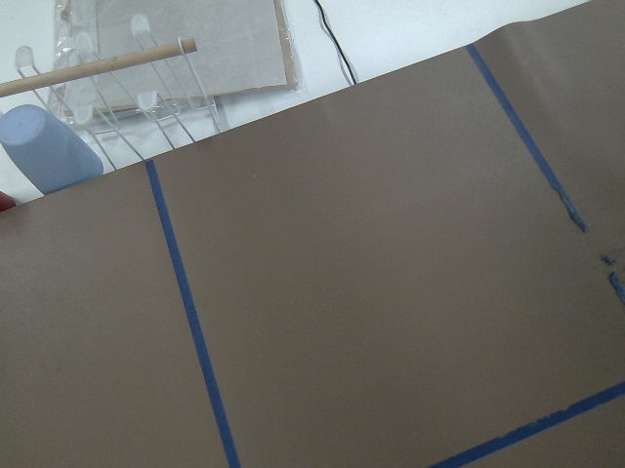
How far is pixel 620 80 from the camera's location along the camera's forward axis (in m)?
0.525

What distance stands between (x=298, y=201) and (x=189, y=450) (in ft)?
0.879

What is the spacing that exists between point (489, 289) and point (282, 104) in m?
0.381

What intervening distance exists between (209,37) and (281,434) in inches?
22.00

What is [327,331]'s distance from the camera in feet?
1.478

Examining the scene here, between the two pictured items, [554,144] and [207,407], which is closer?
[207,407]

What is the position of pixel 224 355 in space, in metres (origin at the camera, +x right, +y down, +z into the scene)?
(-0.087, 0.117, 0.447)

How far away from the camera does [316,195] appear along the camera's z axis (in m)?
0.496

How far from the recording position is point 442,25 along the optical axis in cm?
68.6

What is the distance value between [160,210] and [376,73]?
1.221ft

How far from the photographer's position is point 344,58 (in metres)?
0.674

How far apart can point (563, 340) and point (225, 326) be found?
33.1cm

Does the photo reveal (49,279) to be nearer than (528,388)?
No

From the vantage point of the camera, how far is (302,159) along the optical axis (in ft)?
1.676

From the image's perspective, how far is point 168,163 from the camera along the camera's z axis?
516 mm

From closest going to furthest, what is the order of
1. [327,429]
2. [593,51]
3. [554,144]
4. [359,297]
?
1. [327,429]
2. [359,297]
3. [554,144]
4. [593,51]

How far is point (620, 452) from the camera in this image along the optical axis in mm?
405

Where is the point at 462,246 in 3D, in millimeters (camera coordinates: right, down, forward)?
(155, 10, 471)

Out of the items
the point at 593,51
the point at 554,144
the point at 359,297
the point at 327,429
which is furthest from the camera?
the point at 593,51

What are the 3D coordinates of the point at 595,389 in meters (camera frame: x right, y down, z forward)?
(0.264, 0.143, 0.423)

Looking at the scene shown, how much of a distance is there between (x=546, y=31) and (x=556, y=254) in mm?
284

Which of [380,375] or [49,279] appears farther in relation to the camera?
[49,279]

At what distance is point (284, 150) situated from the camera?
51.5cm
